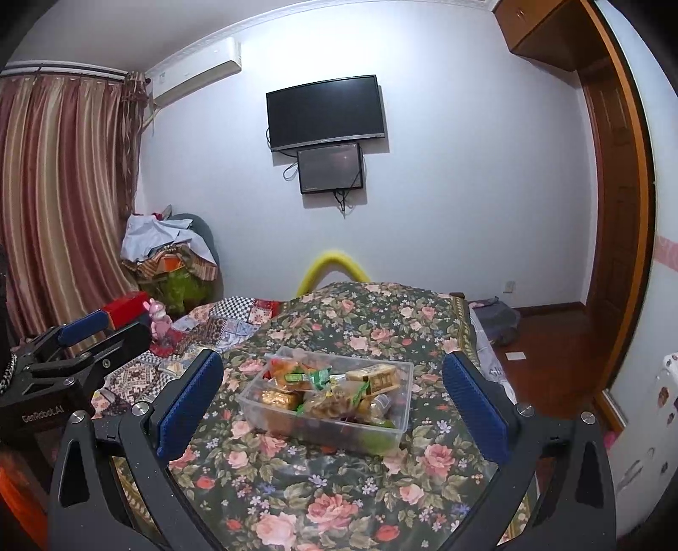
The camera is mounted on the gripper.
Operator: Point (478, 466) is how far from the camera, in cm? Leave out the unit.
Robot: 26.1
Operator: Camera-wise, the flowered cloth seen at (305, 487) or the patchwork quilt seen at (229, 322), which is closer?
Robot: flowered cloth
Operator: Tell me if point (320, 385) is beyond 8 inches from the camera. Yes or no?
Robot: yes
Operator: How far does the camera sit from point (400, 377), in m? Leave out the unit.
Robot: 0.423
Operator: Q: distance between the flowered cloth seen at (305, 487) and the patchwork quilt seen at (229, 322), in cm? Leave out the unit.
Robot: 100.0
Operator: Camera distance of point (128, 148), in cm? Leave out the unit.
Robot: 148.1
